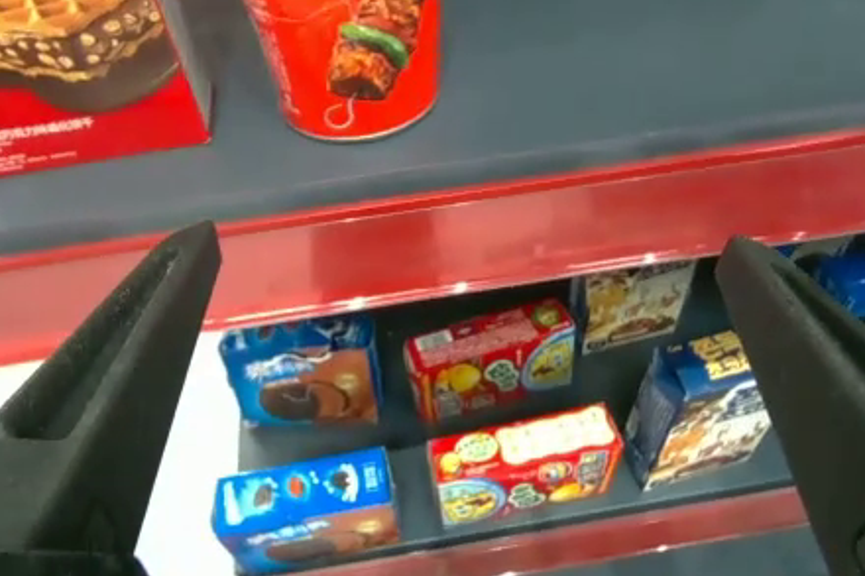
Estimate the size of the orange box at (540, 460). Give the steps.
Actual span ≈ 15.5 cm
Edge pixels: (434, 484), (623, 443)
Span in the image = √((623 − 434)² + (484 − 443)²) = 193 px
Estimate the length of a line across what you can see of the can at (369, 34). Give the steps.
Actual span ≈ 6.5 cm
Edge pixels: (258, 34), (437, 34)
Span in the image = 437 − 258 = 179 px
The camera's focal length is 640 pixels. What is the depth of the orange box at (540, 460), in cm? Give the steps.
Distance = focal length × actual span ÷ span in the image = 640 × 15.5 ÷ 193 = 51.4 cm
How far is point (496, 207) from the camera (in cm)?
23.7
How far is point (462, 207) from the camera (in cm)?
23.6
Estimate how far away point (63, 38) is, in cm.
21.6
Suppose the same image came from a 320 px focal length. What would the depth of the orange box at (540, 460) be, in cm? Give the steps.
Distance = focal length × actual span ÷ span in the image = 320 × 15.5 ÷ 193 = 25.7 cm
